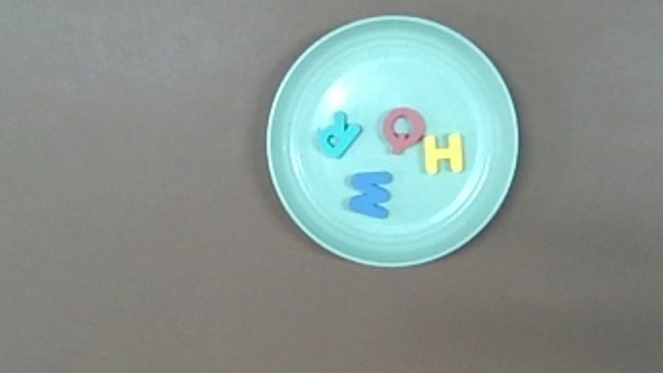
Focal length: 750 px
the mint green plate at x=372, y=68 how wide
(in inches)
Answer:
roughly 7.8 in
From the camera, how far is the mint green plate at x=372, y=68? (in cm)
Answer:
That's 61.0 cm.
